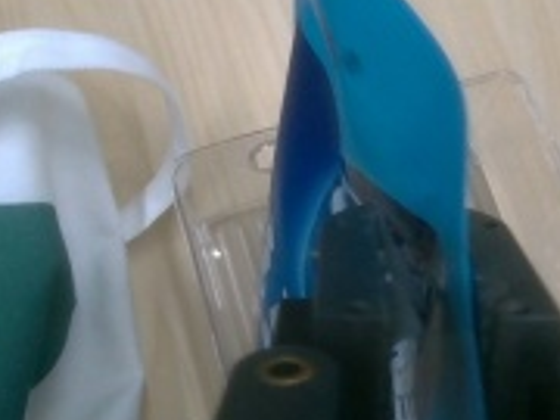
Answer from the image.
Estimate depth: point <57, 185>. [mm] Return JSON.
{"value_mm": 301}
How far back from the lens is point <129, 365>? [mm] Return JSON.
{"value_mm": 307}
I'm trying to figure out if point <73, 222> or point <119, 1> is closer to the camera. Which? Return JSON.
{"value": "point <73, 222>"}
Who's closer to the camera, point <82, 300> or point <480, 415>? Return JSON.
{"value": "point <480, 415>"}
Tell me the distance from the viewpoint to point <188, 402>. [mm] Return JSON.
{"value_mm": 323}
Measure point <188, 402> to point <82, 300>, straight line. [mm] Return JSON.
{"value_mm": 68}
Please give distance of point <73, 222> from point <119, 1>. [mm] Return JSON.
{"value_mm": 146}
